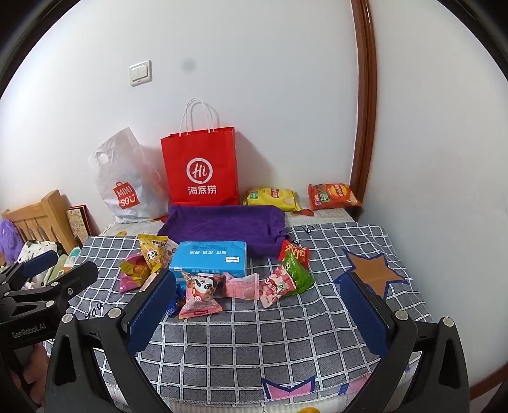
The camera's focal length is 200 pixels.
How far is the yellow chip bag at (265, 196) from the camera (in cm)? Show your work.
Actual size ≈ 17.0 cm
Edge pixels: (246, 194), (296, 201)
Size in the image = √((296 - 246)² + (201 - 194)²) = 50 px
Distance = focal length · actual size / size in the image = 200 · 17.0 / 50 = 68.0 cm
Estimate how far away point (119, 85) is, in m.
0.454
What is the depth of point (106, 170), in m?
0.475
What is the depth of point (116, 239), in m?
0.486
